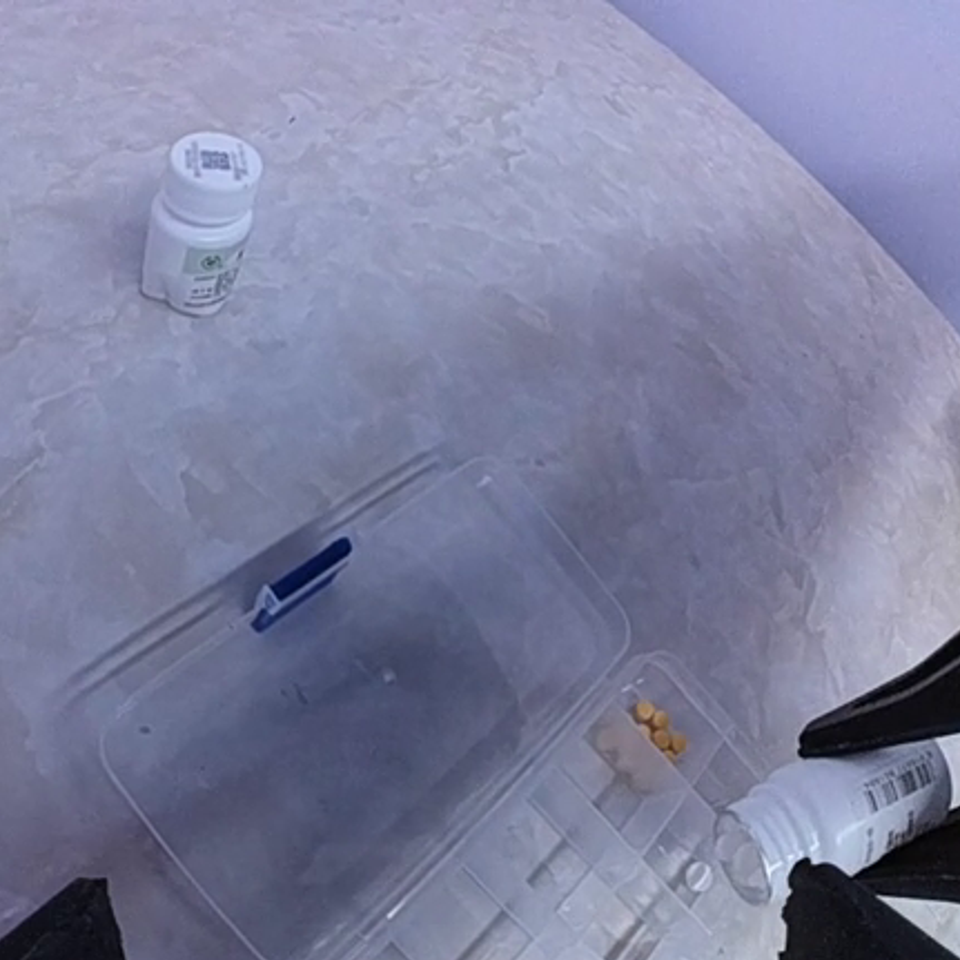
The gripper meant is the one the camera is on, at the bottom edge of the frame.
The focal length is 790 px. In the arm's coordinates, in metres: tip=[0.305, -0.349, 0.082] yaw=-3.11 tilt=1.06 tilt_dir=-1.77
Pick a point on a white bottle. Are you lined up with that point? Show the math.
White bottle: at (201, 217)
Spot straight below the gripper: (319, 943)
Error right in the picture ≈ -0.054 m
Error up in the picture ≈ 0.164 m
Picture right, in the arm's axes = (cos(yaw), sin(yaw)) = (cos(-3.11), sin(-3.11)) = (-1.000, -0.032)
Picture up, in the arm's axes = (-sin(yaw), cos(yaw)) = (0.032, -1.000)
Move = error right × picture right + error up × picture up = -0.054 × (-1.000, -0.032) + 0.164 × (0.032, -1.000) = (0.059, -0.162) m
Goal = tip + move = (0.305, -0.349) + (0.059, -0.162) = (0.364, -0.511) m
Distance to move = √(0.059² + (-0.162)²) = 0.172 m
Lined up (within 0.02 m)? 0.172 ≥ 0.02, so no
